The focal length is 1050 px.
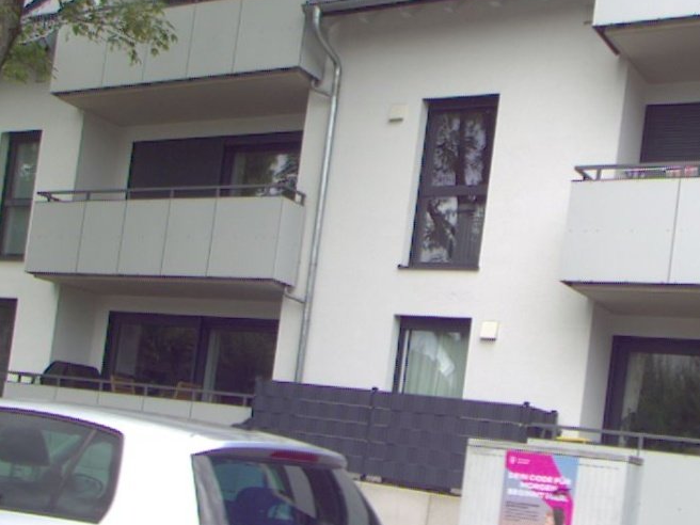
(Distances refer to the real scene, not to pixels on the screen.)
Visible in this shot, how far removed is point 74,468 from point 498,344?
9221 mm

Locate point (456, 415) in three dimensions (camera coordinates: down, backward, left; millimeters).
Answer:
(1699, -12043, -1229)

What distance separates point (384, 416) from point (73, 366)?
6.88 m

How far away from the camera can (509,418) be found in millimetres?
11648

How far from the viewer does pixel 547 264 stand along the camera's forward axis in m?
12.9

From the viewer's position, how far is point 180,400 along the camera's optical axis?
16168mm

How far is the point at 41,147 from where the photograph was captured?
60.9 feet

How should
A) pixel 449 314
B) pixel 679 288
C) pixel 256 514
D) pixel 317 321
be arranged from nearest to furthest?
pixel 256 514, pixel 679 288, pixel 449 314, pixel 317 321

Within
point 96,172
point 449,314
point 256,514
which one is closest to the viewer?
point 256,514

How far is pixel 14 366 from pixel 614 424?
10263 mm

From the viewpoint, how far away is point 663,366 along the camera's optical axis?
1461 cm

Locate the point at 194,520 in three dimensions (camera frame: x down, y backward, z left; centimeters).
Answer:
(93, -389, 59)

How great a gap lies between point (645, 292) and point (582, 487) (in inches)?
207

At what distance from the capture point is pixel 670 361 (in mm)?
14910

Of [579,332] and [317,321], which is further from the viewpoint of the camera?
[317,321]

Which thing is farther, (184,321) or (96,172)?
(96,172)

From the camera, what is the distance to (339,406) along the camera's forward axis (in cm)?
1396

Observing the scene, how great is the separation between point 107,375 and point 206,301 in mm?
2432

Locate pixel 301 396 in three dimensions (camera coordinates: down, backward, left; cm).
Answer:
(166, -1344, 62)

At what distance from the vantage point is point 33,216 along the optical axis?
17.9 meters

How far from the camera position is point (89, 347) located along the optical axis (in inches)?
715

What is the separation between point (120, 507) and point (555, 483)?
3.39 m

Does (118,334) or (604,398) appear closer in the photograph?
(604,398)
